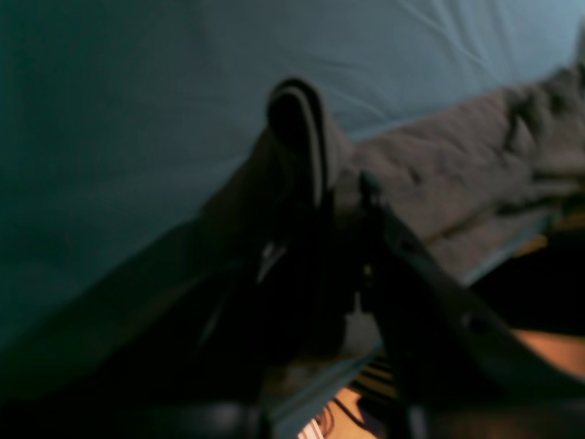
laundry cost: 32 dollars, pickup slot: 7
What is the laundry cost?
The laundry cost is 32 dollars.
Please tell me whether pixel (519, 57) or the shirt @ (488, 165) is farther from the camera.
Pixel (519, 57) lies farther out.
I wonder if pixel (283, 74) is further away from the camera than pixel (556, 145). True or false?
False.
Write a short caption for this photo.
A dark gripper reaches over crumpled cloth on a teal surface in dim light.
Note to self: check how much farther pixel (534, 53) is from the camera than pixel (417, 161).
0.119 metres.
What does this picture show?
A dimly lit close-up shows rumpled greyish-brown fabric lying across a blue-green surface, with a dark gripper in front and an orange patterned area at the lower right.
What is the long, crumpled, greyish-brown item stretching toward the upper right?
A piece of cloth
